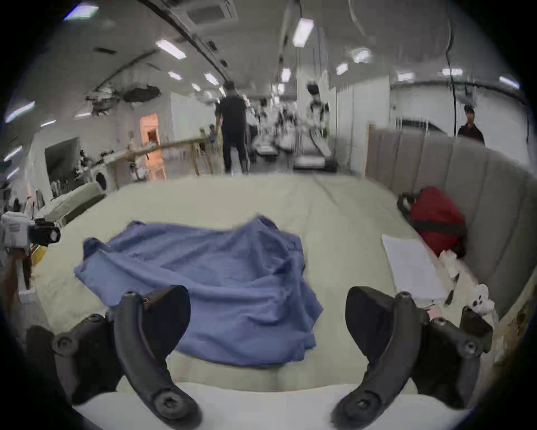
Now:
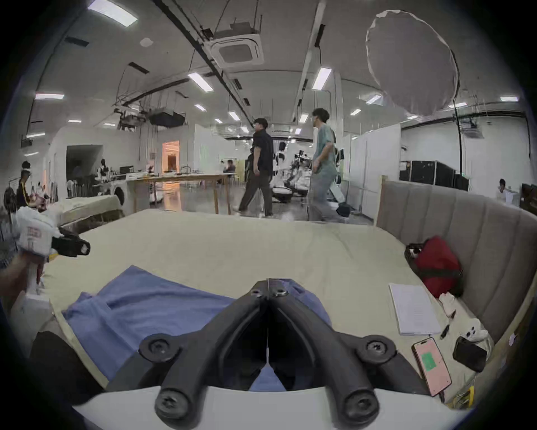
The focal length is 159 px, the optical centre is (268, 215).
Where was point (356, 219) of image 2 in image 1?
[345, 174]
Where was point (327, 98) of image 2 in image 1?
[310, 54]
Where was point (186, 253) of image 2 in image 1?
[159, 217]
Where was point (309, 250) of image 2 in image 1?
[289, 199]
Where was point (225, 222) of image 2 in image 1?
[203, 182]
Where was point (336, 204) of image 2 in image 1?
[323, 159]
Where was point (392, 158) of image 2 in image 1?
[381, 109]
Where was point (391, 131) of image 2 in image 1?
[380, 81]
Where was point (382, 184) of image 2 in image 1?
[369, 132]
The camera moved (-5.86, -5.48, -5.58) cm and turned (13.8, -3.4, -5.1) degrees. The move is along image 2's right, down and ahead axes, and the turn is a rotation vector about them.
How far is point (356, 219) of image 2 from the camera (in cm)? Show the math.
Same point in image 1: (345, 174)
Lens distortion: too large to triangulate
Depth by eye: about 277.6 cm
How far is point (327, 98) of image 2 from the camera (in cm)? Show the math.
Same point in image 1: (310, 54)
Lens distortion: too large to triangulate
Depth by eye: about 472.2 cm
